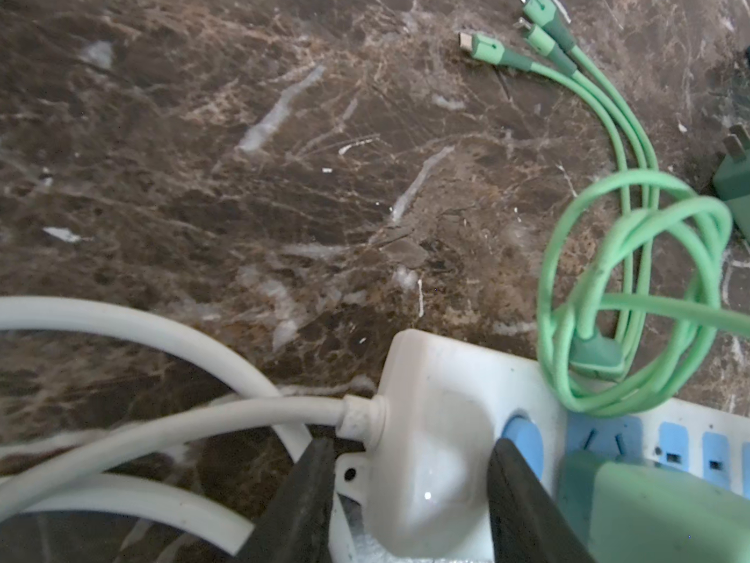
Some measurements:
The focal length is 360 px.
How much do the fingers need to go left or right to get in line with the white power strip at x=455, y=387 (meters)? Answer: 0.013 m right or so.
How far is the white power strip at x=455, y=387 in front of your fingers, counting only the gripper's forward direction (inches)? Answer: 0.4 in ahead.
